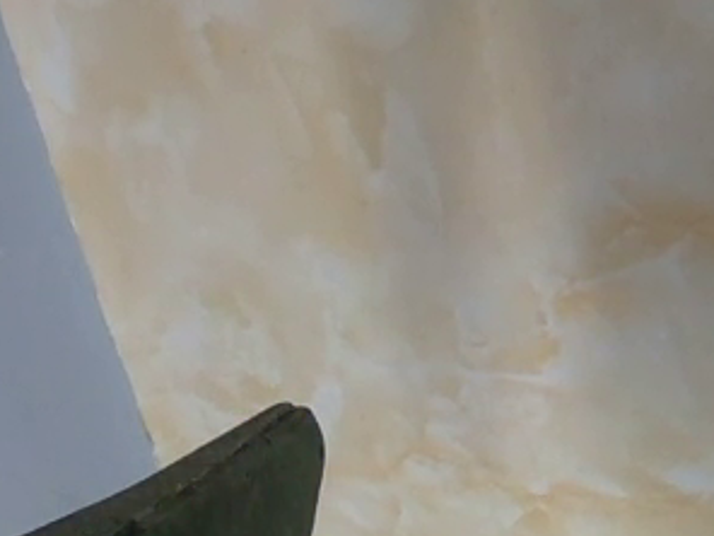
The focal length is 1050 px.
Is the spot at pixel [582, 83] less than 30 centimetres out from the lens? Yep
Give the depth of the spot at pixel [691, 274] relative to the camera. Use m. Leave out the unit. 0.151
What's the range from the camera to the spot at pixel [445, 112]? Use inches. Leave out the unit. 6.6
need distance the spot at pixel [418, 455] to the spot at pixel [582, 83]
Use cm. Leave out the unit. 8.2
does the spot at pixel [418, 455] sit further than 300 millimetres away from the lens Nope
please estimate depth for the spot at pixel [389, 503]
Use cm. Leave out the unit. 21.0
